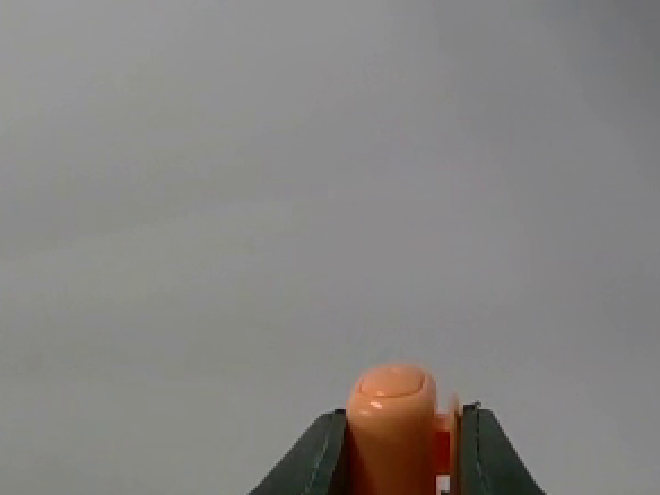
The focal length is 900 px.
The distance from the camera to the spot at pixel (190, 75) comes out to 746 millimetres.
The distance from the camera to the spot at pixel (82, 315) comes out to 729 millimetres.
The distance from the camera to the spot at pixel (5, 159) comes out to 744 millimetres.
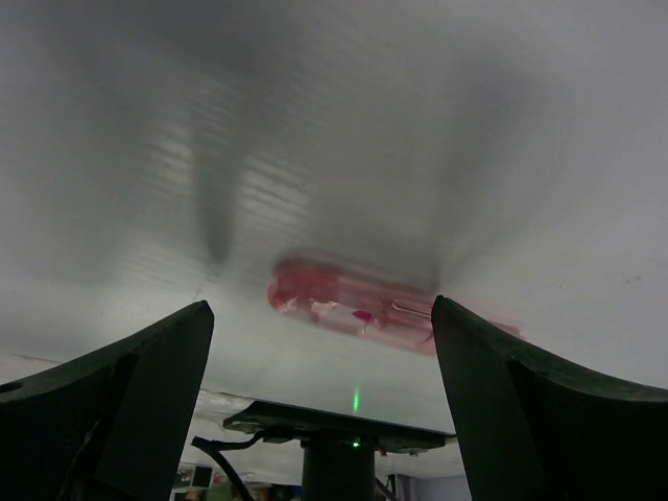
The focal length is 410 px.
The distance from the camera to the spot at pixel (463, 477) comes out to 590 millimetres.
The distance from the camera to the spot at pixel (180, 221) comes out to 125 millimetres.
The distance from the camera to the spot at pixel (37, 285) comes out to 166 millimetres.
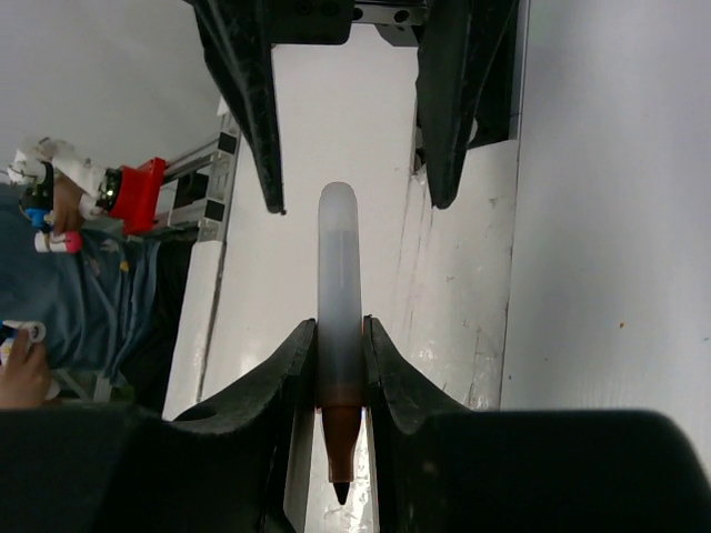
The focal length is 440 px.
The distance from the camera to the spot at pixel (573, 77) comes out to 313 millimetres.
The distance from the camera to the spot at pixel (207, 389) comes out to 650 millimetres.
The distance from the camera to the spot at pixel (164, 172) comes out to 958 millimetres.
